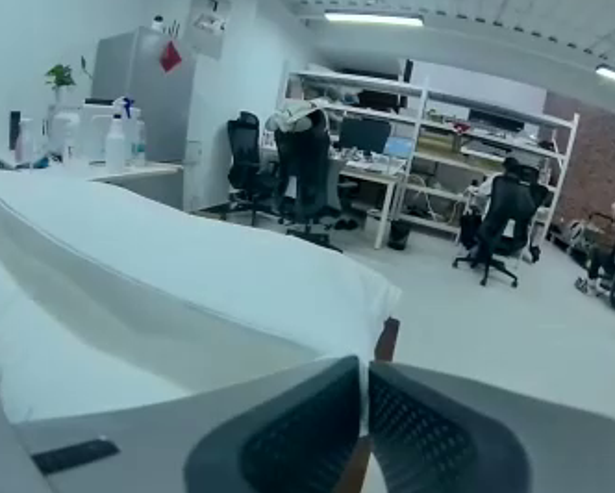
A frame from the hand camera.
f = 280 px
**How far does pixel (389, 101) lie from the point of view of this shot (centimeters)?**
429.9 cm

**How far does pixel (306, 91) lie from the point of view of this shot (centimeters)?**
358.1 cm

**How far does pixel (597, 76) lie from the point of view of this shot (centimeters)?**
196.0 cm

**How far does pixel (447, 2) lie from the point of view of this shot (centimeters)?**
213.1 cm

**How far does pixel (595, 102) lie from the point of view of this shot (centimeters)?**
213.6 cm

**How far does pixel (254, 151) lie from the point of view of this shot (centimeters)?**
286.8 cm

